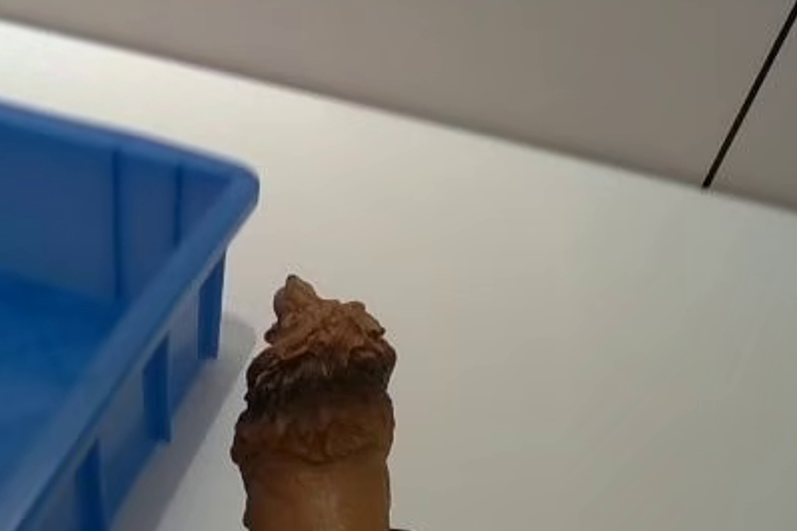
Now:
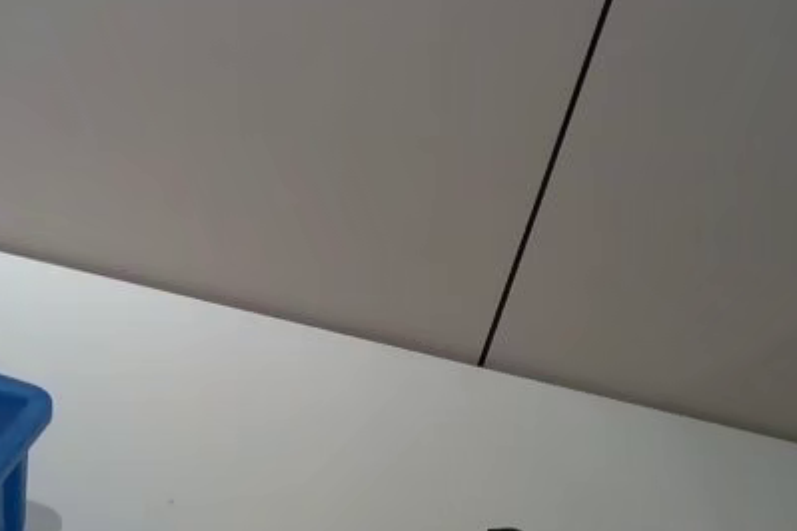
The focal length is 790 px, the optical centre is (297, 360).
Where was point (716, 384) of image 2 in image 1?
out of view
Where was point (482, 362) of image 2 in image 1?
[707, 183]
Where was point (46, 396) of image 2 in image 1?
[252, 176]
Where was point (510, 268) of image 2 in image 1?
[763, 66]
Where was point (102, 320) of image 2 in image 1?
[272, 129]
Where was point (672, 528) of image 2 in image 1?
out of view
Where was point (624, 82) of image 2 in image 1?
out of view
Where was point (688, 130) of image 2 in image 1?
out of view
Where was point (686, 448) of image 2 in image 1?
out of view
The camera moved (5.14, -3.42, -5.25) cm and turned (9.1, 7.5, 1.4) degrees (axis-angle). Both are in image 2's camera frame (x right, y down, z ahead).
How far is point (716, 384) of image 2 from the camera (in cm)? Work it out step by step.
Same point in image 1: out of view, so can't triangulate
Estimated depth ≈ 56.5 cm
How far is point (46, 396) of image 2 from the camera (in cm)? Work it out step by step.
Same point in image 1: (252, 176)
Lens distortion: small
Corrected for the turn = (252, 176) rotated by (-9.1, -7.5, -1.4) degrees = (146, 305)
Shift in x = 146 − 46 = 100 px
Pixels from centre = 146 − 297 = -151 px
Depth = (focal length × move right − pixels from centre × move ahead) ÷ shift = (790 × 5.14 − (-151) × (-5.25)) ÷ 100 = (4060.6 − 792.75) ÷ 100 = 3267.85 ÷ 100 = 32.7 cm
